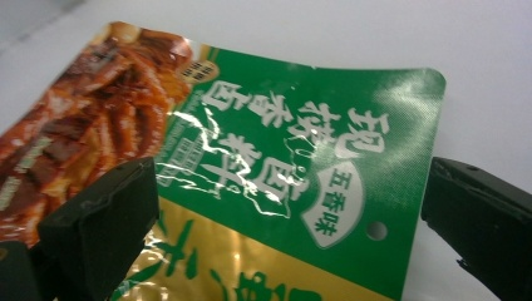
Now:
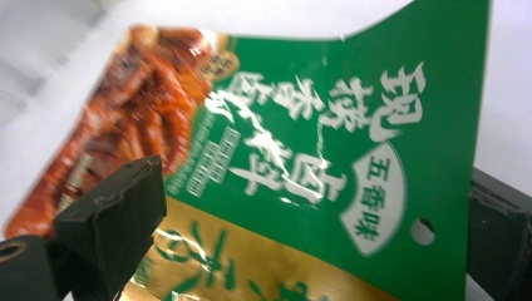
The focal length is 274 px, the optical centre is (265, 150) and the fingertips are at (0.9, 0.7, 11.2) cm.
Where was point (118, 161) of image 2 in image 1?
[82, 146]
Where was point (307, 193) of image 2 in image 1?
[272, 191]
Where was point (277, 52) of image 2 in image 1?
[256, 68]
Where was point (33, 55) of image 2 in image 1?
out of view
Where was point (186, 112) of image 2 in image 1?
[163, 108]
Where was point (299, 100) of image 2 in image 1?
[271, 111]
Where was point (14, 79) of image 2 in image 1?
out of view
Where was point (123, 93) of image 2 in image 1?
[95, 81]
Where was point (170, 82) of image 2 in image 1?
[148, 78]
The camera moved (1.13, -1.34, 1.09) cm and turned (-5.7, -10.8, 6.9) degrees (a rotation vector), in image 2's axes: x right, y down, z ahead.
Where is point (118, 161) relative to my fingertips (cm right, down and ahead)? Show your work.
Same point in image 1: (82, 146)
Lens distortion: small
Without the rotation = (82, 146) rotated by (5.7, 10.8, -6.9) degrees = (148, 137)
Shift in x = 148 - 118 = 30 px
Pixels from centre = 148 - 265 = -117 px
Depth = (focal length · move right - pixels from centre · move ahead) / shift = (274 · 1.13 - (-117) · 1.09) / 30 = (309.62 - (-127.53)) / 30 = 437.15 / 30 = 14.6 cm
Right of the camera = (x - centre x) · depth / focal length = (118 - 265) · 14.6 / 274 = -7.8 cm
Down from the camera = (y - centre y) · depth / focal length = (161 - 150) · 14.6 / 274 = 0.6 cm
From the fingertips = (right, down, depth) - fingertips = (-7.8, 0.6, 14.6) - (0.9, 0.7, 11.2) = (-8.7, -0.1, 3.4) cm
Between the fingers? no
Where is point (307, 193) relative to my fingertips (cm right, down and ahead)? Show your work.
Same point in image 1: (272, 191)
Lens distortion: small
Without the rotation = (272, 191) rotated by (5.7, 10.8, -6.9) degrees = (328, 160)
Shift in y = 160 - 193 = -33 px
Pixels from centre = 160 - 150 = 10 px
Depth = (focal length · move down - pixels from centre · move ahead) / shift = (274 · (-1.34) - 10 · 1.09) / (-33) = (-367.16 - 10.9) / (-33) = -378.06 / (-33) = 11.5 cm
Right of the camera = (x - centre x) · depth / focal length = (307 - 265) · 11.5 / 274 = 1.8 cm
Down from the camera = (y - centre y) · depth / focal length = (193 - 150) · 11.5 / 274 = 1.8 cm
From the fingertips = (right, down, depth) - fingertips = (1.8, 1.8, 11.5) - (0.9, 0.7, 11.2) = (0.9, 1.1, 0.3) cm
Between the fingers? maybe
